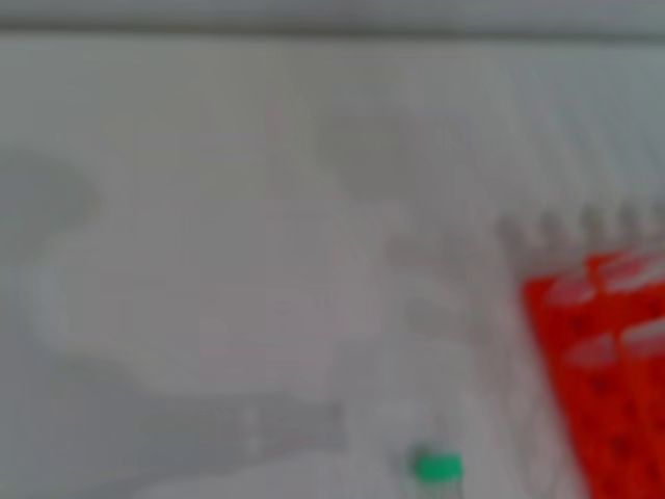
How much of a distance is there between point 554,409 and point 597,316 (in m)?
0.060

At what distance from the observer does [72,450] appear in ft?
0.855

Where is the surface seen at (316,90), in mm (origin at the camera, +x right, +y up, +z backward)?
(-5, 94, -370)

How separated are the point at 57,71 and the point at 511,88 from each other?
28.2 centimetres

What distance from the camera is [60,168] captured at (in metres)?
0.297

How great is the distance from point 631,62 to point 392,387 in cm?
33.7

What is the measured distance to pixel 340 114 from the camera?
370 millimetres

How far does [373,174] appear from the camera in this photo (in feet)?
1.199

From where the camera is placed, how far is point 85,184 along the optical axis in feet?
0.982

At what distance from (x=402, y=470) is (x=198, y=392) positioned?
0.344ft

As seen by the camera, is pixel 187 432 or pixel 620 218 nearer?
pixel 187 432

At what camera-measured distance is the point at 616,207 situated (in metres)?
0.427

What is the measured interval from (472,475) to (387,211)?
5.79 inches

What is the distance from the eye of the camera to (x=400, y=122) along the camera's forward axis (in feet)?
1.263

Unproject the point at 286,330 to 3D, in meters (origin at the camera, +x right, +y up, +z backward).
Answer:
(-0.019, -0.038, -0.308)

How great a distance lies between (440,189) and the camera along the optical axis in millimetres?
380

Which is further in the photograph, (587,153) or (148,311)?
(587,153)

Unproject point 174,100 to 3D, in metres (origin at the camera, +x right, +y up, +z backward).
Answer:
(-0.079, 0.080, -0.333)

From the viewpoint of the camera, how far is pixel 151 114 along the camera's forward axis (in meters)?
0.325

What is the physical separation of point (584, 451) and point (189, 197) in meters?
0.255
